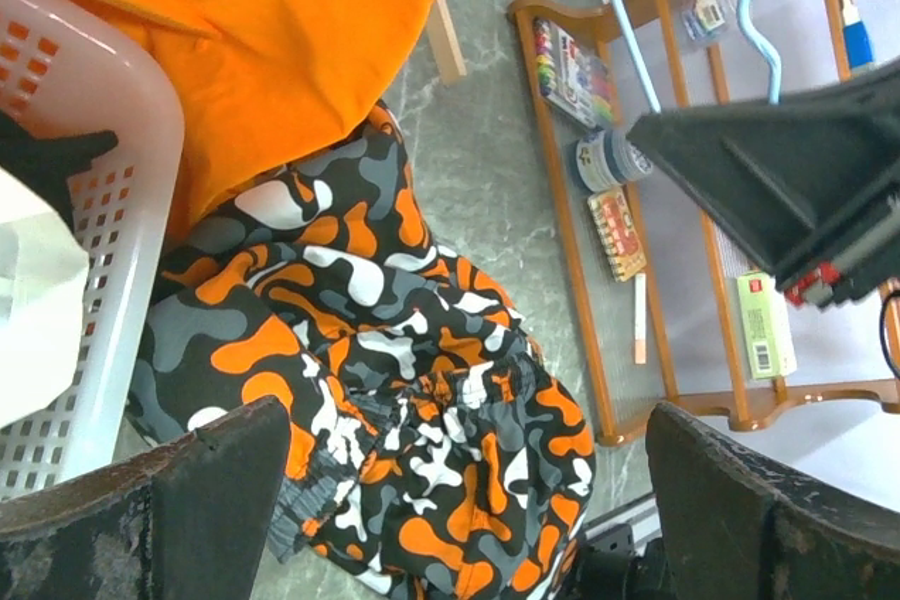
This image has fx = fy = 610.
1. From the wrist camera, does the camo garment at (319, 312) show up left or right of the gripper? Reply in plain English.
Left, as far as I can tell.
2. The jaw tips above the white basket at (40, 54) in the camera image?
No.
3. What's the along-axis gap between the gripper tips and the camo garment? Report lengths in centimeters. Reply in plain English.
18.2 centimetres from the fingertips.
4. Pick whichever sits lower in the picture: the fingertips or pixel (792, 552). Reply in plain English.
In the picture, pixel (792, 552) appears lower than the fingertips.
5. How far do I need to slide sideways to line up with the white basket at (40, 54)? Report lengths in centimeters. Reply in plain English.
That's 18.6 centimetres left.
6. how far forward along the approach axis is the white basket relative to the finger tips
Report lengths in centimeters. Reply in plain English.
Roughly 17.1 centimetres ahead of the tips.
